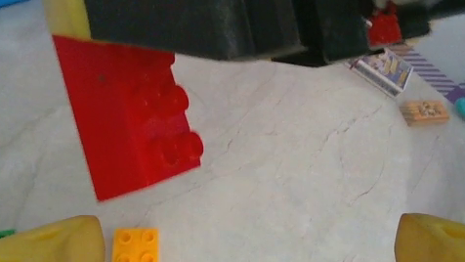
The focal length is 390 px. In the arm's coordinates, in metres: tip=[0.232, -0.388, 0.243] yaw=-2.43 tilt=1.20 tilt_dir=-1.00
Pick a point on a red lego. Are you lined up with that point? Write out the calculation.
Red lego: pixel (128, 102)
Going straight down, the gripper lands: below the picture
Error right in the picture ~ -0.035 m
Error up in the picture ~ 0.031 m
Picture right, in the arm's axes = (cos(yaw), sin(yaw)) = (cos(-2.43), sin(-2.43)) = (-0.757, -0.653)
Picture up, in the arm's axes = (-sin(yaw), cos(yaw)) = (0.653, -0.757)
Move = error right * picture right + error up * picture up = -0.035 * (-0.757, -0.653) + 0.031 * (0.653, -0.757) = (0.047, -0.001) m
New position = tip + move = (0.232, -0.388) + (0.047, -0.001) = (0.279, -0.389) m
Distance to move = sqrt(0.047**2 + (-0.001)**2) = 0.047 m
Lined up (within 0.02 m)? 0.047 >= 0.02, so no
